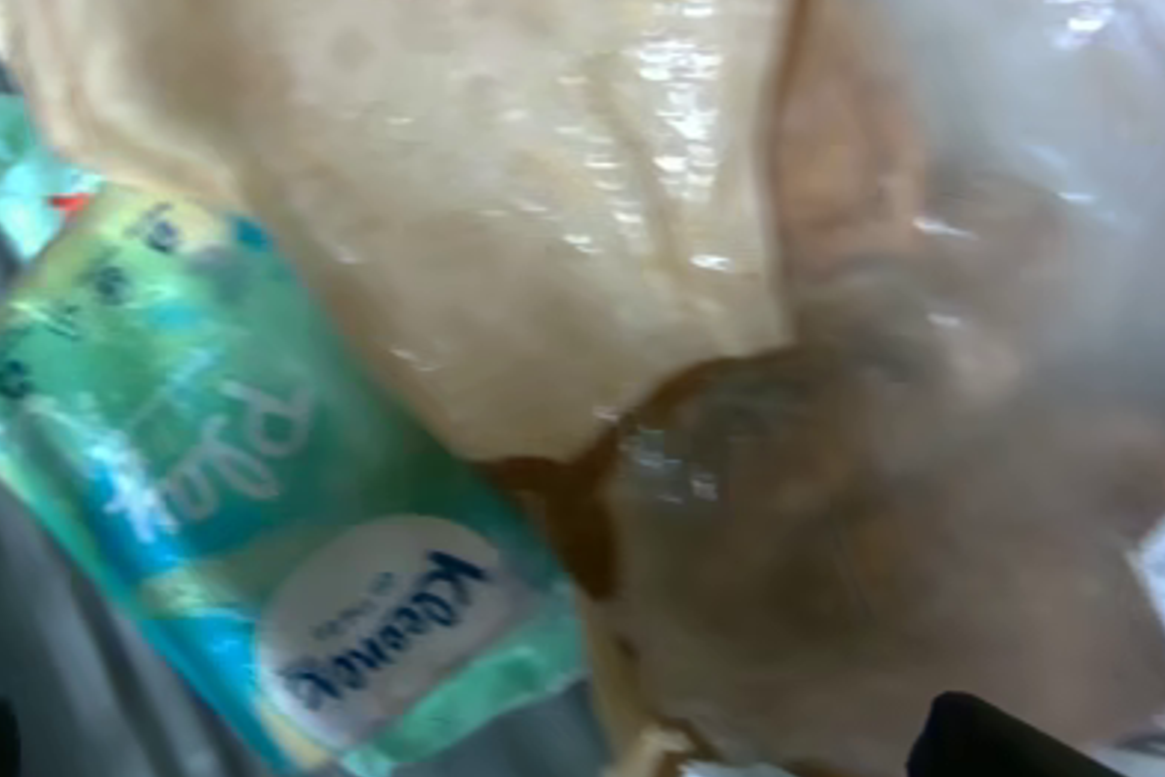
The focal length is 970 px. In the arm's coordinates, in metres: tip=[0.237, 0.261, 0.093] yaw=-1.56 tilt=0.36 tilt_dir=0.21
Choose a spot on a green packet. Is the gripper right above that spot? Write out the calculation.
Green packet: at (327, 573)
Spot straight below the gripper: (464, 638)
Offset right in the picture ≈ -0.017 m
Offset up in the picture ≈ 0.010 m
Picture right, in the arm's axes = (cos(yaw), sin(yaw)) = (cos(-1.56), sin(-1.56)) = (0.011, -1.000)
Picture up, in the arm's axes = (-sin(yaw), cos(yaw)) = (1.000, 0.011)
Move = offset right · picture right + offset up · picture up = -0.017 · (0.011, -1.000) + 0.010 · (1.000, 0.011) = (0.010, 0.017) m
Goal = tip + move = (0.237, 0.261) + (0.010, 0.017) = (0.247, 0.278) m
Distance to move = √(0.010² + 0.017²) = 0.01972 m
Lined up (within 0.02 m)? 0.01972 < 0.02, so yes
